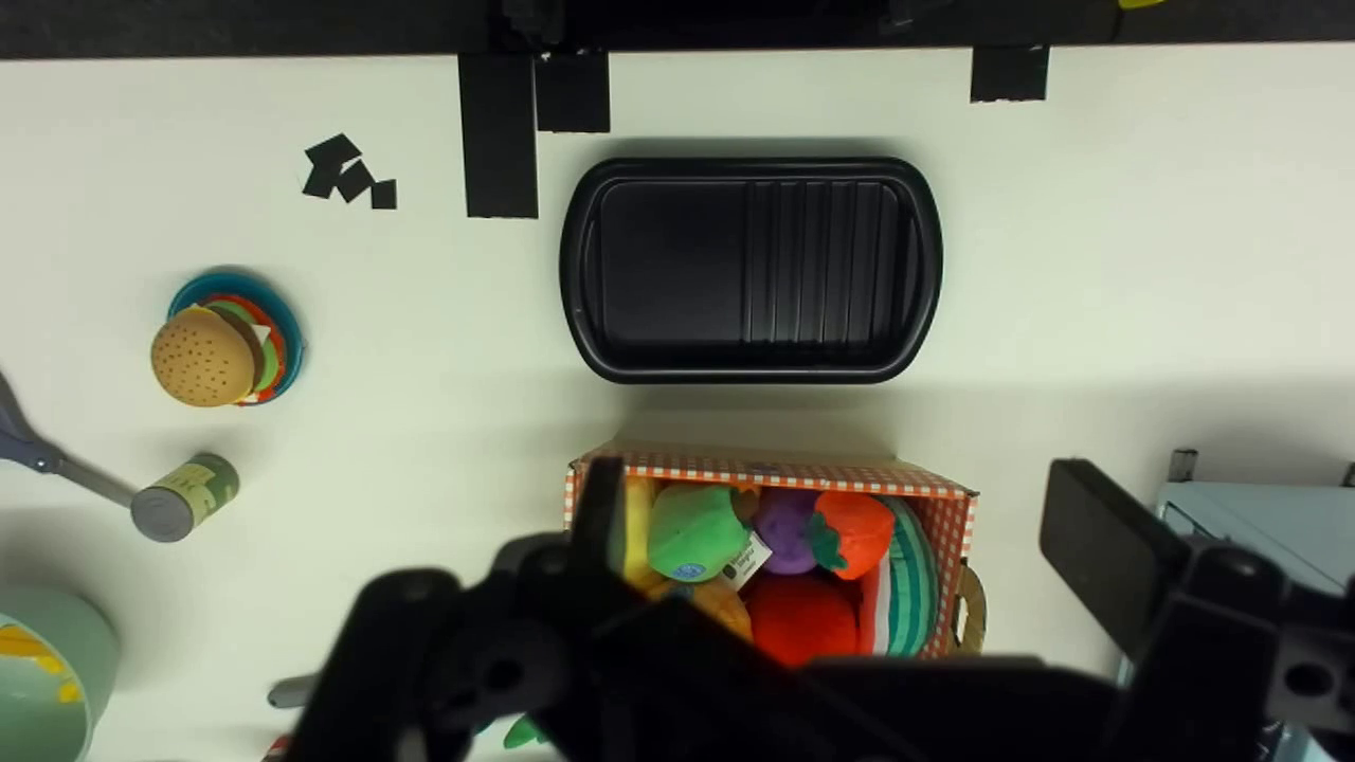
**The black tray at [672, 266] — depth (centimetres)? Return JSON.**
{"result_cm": 54}

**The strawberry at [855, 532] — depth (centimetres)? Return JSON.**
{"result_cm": 47}

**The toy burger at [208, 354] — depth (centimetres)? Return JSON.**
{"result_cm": 51}

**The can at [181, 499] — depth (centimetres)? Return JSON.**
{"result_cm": 55}

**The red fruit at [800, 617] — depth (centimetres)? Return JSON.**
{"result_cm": 52}

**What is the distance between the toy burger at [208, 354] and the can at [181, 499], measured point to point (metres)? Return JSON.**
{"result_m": 0.11}

